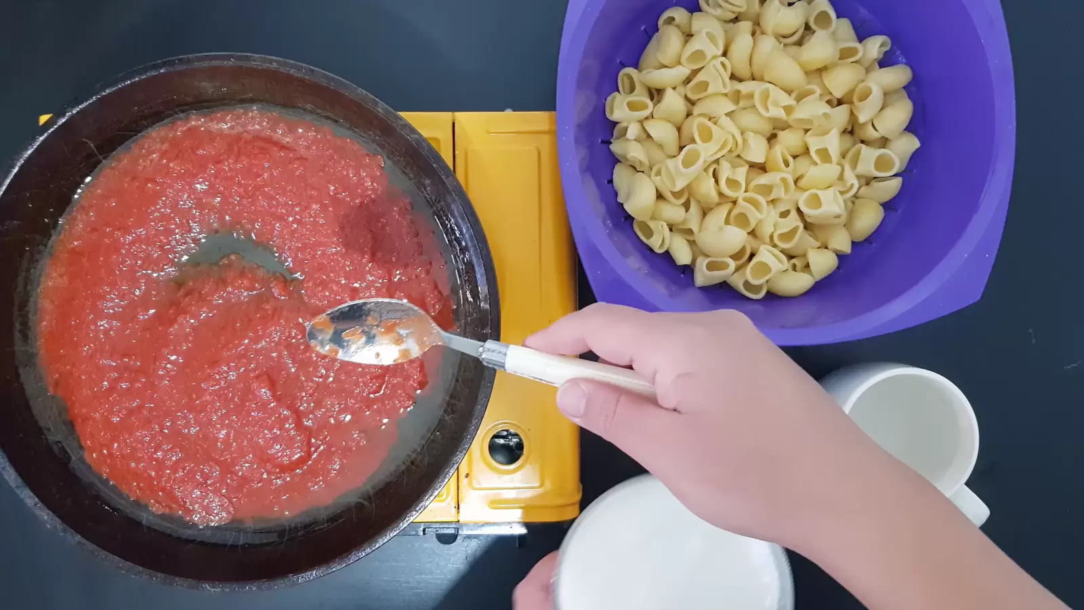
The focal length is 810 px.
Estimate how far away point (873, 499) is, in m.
0.311
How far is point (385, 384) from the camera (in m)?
0.429
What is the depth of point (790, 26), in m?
0.448
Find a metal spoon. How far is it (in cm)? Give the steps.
Pixel: (419, 335)
Endpoints: (314, 321), (653, 386)
Apparent size = √((653 - 314)² + (386 - 321)²) = 345 px
True size ≈ 17.3 cm
Depth = focal length · true size / apparent size = 810 · 17.3 / 345 = 40.6 cm
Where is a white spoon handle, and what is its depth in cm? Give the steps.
Pixel: (563, 369)
Endpoints: (485, 354), (654, 386)
Apparent size = √((654 - 485)² + (386 - 354)²) = 172 px
True size ≈ 7.2 cm
Depth = focal length · true size / apparent size = 810 · 7.2 / 172 = 33.9 cm
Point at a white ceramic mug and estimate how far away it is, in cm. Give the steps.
Pixel: (916, 423)
Endpoints: (845, 367), (988, 508)
Apparent size = √((988 - 845)² + (508 - 367)²) = 201 px
True size ≈ 11.3 cm
Depth = focal length · true size / apparent size = 810 · 11.3 / 201 = 45.5 cm
